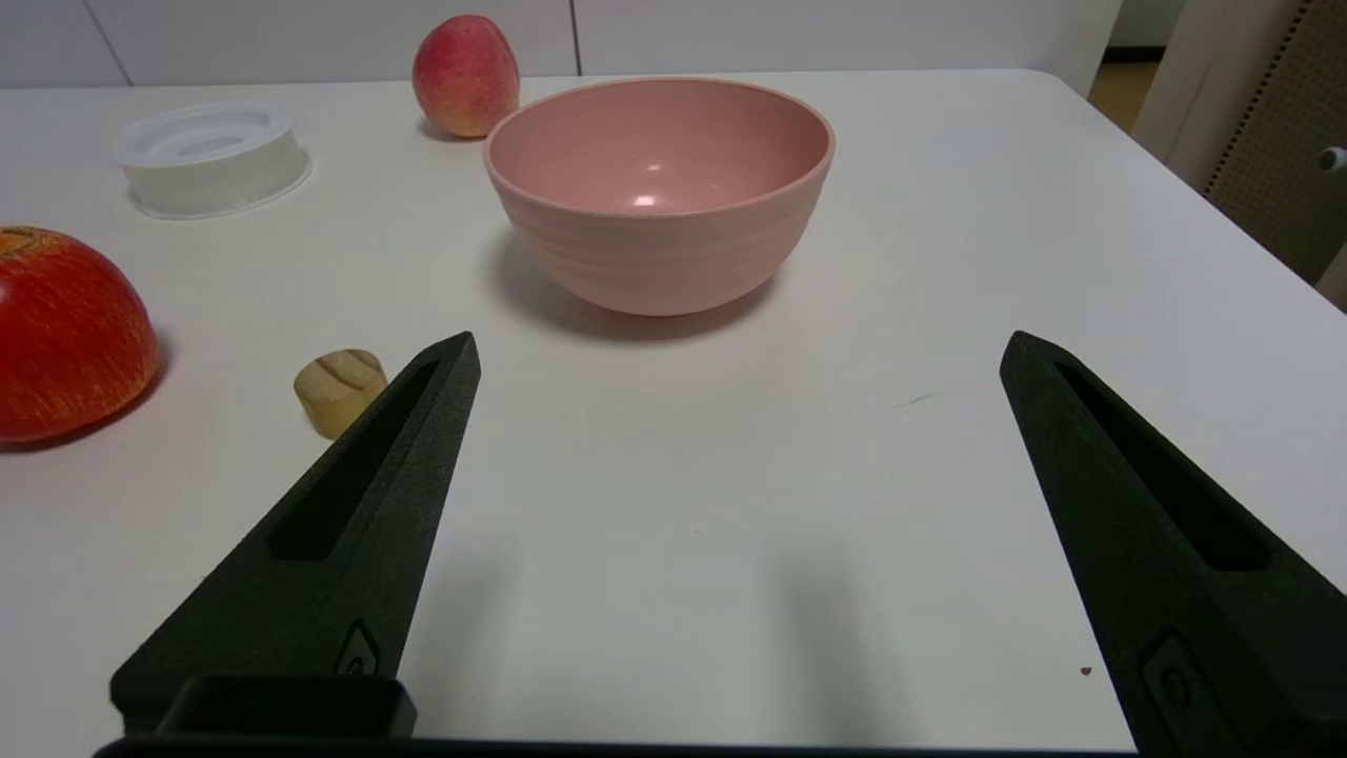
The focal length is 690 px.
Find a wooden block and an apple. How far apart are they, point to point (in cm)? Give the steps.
Wooden block: pixel (340, 389), depth: about 25.6 cm
Apple: pixel (65, 330), depth: about 24.9 cm
Difference in the image plane: about 10.0 cm
Depth difference = 25.6 - 24.9 = 0.7 cm
Total distance = sqrt(difference in the image plane^2 + depth difference^2) = sqrt(10.0^2 + 0.7^2) = 10.0 cm
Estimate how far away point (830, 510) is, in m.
0.236
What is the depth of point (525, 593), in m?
0.214
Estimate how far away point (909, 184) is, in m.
0.418
